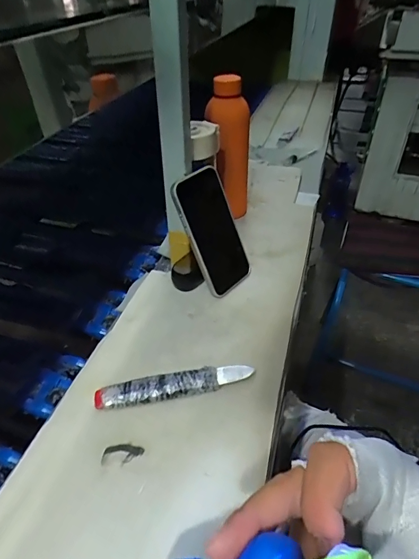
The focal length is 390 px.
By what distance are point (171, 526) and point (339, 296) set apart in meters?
1.019

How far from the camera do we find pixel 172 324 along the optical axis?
49.1cm

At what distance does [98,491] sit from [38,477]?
55mm

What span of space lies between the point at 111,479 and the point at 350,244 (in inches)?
36.65

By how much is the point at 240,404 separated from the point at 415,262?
833mm

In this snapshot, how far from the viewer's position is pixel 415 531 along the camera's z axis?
196 millimetres

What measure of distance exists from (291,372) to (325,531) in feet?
3.778

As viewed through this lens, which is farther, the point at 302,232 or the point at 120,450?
the point at 302,232

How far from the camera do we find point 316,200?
0.784 m

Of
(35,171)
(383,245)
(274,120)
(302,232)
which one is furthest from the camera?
(274,120)

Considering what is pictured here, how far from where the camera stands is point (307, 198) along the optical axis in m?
0.778

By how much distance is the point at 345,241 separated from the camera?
1.100 metres

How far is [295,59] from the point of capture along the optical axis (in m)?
1.579

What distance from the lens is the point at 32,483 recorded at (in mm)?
342

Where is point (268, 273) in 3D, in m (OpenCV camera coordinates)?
(0.088, -0.009, 0.582)

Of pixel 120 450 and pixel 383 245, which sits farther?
pixel 383 245

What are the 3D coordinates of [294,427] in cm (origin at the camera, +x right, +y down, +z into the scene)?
(12.2, 21.3, 56.2)

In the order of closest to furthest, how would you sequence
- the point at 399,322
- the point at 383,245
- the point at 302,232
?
the point at 302,232 → the point at 383,245 → the point at 399,322

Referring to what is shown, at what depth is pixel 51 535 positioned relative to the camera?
314mm

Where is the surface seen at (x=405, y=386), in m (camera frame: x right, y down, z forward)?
(0.634, 0.347, 1.266)

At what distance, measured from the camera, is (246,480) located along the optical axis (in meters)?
0.350

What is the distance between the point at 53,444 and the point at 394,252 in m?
0.960
